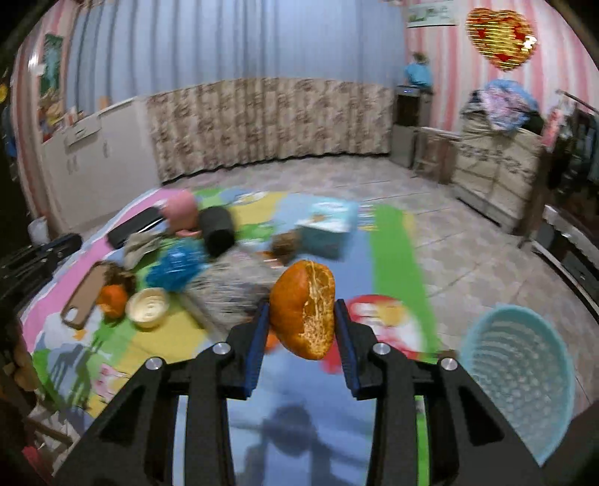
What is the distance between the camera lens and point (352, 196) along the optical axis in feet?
5.701

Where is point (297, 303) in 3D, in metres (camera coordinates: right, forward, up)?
(-0.001, 0.107, -0.028)

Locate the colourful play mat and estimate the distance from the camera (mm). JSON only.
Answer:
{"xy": [393, 254], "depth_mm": 367}

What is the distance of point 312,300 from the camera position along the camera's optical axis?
4.33 inches

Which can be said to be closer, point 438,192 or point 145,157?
point 145,157

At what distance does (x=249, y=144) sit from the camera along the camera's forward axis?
225.8 centimetres

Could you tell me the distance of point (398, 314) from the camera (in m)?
0.268

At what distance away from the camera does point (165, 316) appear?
258 mm

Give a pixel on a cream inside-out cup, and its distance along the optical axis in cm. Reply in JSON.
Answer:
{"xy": [148, 307], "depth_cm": 26.2}

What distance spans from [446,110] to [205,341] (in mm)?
3007

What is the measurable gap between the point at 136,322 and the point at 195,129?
90.10 inches

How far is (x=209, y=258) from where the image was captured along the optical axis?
31.8 cm

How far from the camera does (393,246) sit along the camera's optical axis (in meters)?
0.386

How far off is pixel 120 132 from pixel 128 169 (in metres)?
0.322

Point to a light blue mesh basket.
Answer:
[520, 378]

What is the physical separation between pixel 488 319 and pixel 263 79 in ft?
8.255

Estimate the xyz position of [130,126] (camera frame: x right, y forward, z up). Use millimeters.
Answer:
(-1256, 1191, 884)

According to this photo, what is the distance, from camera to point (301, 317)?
10.5 cm

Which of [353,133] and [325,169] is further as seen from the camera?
[353,133]

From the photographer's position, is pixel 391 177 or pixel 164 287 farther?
pixel 391 177

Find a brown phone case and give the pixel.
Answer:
(81, 299)
